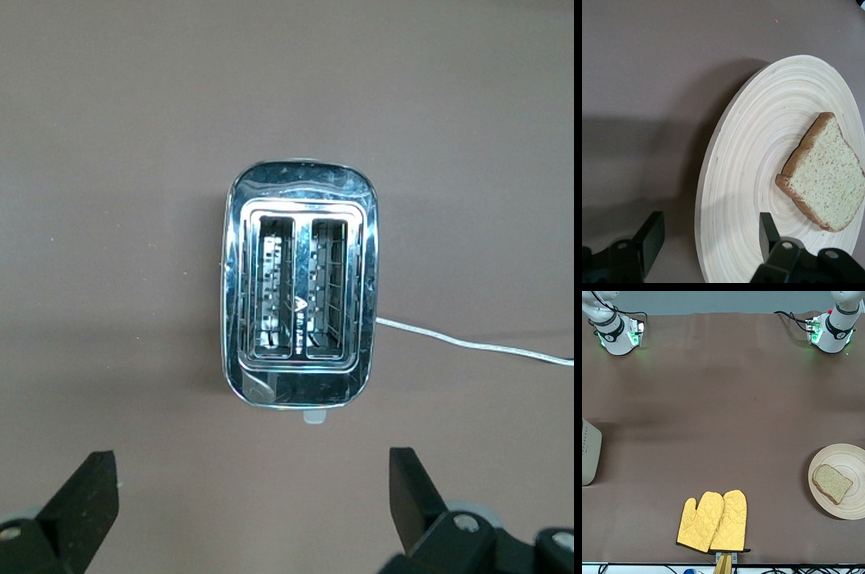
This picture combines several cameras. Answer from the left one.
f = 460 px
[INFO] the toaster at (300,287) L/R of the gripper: right
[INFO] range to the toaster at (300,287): 45 cm
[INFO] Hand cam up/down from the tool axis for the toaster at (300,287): up
